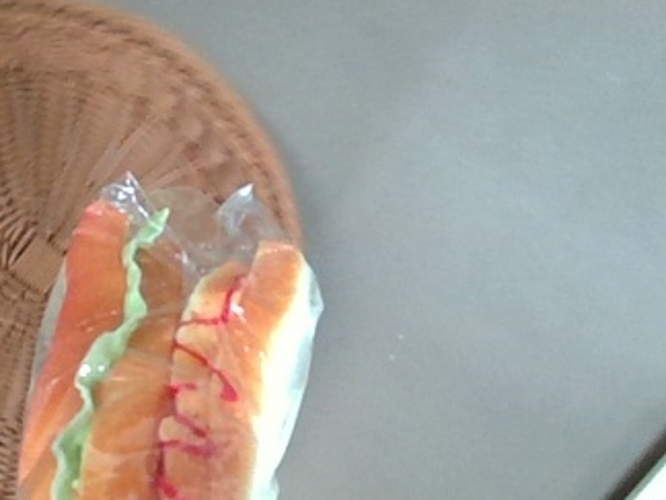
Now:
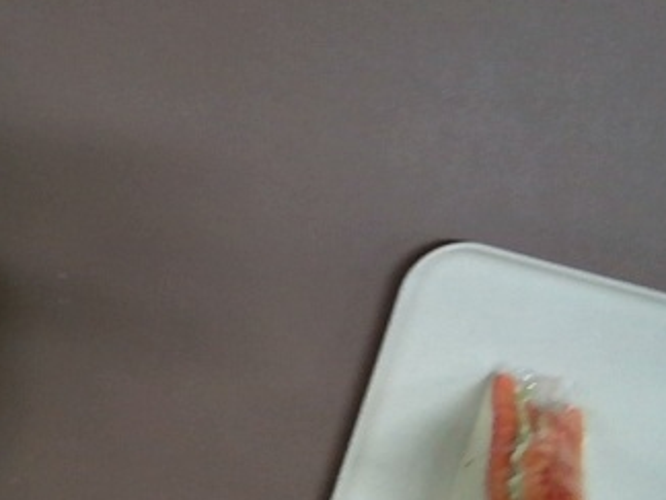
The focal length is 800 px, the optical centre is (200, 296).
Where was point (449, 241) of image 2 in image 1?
out of view
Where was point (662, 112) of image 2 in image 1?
out of view
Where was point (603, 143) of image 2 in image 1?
out of view
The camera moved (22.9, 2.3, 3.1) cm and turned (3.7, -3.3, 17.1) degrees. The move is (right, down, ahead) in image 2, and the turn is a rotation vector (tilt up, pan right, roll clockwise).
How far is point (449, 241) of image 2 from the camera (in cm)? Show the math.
In image 1: out of view, so can't triangulate
Depth by eye: about 42.3 cm
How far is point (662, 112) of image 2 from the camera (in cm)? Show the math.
In image 1: out of view, so can't triangulate
Depth by eye: about 40.2 cm
